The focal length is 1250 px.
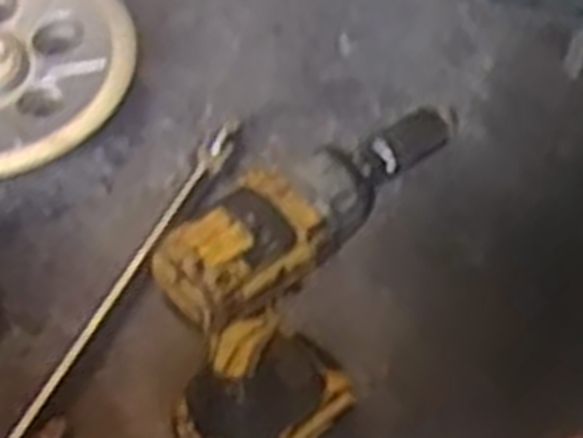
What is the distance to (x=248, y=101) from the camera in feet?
3.412

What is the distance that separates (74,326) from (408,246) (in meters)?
0.266

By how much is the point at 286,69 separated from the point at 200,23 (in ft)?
0.285

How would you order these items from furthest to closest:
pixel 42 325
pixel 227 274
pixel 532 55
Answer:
pixel 532 55
pixel 42 325
pixel 227 274

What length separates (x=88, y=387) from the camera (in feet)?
2.861

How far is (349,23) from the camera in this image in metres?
1.093

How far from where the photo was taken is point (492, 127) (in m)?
1.056

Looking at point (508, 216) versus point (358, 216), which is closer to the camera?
point (358, 216)

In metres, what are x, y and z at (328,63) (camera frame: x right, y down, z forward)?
(0.031, -0.132, 1.066)

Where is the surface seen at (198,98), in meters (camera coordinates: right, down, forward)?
(-0.076, -0.099, 1.026)

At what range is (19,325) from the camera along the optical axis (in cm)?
88.9

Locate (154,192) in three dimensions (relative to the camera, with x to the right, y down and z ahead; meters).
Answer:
(-0.107, -0.021, 0.977)

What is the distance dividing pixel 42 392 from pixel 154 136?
230 millimetres

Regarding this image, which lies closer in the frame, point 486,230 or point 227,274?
point 227,274

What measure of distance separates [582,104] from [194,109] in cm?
33.5

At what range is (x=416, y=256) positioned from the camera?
0.976m

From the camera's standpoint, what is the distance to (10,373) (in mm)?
882

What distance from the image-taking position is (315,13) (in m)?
1.097

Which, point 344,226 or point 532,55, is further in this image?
point 532,55

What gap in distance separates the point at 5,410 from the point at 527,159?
46.7cm

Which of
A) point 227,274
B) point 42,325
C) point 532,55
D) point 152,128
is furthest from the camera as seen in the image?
point 532,55

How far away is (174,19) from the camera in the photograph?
3.527 feet

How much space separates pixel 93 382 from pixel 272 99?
11.81 inches
